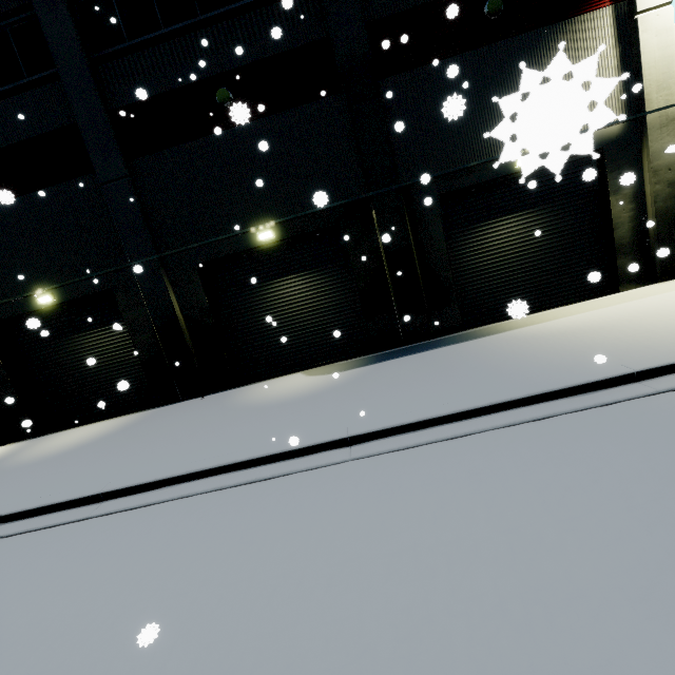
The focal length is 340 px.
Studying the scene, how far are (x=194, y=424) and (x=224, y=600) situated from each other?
5966 millimetres

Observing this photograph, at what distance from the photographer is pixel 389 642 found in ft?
9.47

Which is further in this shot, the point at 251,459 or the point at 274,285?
the point at 274,285

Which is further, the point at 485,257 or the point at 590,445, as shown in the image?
the point at 485,257

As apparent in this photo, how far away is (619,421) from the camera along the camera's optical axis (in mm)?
4930

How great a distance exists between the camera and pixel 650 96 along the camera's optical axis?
9.45m

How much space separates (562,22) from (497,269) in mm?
6807

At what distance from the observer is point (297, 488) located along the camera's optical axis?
17.8 ft

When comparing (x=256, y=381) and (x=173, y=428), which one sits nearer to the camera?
(x=173, y=428)

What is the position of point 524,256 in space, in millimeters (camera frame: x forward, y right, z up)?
(10961, 6080, 2620)

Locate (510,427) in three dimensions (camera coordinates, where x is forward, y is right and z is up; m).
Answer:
(5.51, 2.83, -1.47)

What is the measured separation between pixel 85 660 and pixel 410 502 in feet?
12.7

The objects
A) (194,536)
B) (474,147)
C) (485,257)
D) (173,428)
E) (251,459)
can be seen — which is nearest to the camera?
(194,536)

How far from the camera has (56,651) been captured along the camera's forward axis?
3688mm

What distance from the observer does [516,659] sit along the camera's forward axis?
255 centimetres

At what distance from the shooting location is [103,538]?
218 inches

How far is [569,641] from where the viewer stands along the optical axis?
256 centimetres

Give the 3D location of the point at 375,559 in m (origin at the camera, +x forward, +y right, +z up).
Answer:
(3.74, 0.43, -2.46)

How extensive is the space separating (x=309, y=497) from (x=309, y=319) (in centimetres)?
724

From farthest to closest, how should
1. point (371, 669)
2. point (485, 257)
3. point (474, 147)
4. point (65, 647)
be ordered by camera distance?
point (485, 257)
point (474, 147)
point (65, 647)
point (371, 669)

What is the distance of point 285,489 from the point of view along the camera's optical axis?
217 inches

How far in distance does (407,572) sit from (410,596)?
254mm

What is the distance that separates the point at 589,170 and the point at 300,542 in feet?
17.1
